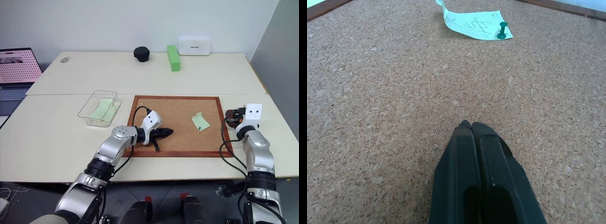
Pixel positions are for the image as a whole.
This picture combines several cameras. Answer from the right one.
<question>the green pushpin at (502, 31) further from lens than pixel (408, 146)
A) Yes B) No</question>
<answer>A</answer>
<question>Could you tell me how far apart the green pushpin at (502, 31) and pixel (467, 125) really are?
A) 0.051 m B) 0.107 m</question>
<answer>B</answer>
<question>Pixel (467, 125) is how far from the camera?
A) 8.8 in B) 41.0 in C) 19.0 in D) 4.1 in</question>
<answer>D</answer>
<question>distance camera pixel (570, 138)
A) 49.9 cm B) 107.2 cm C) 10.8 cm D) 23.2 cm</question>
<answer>C</answer>
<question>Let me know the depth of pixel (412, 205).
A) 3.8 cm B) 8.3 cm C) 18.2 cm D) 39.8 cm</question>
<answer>B</answer>
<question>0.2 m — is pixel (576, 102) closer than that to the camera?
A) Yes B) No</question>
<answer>A</answer>
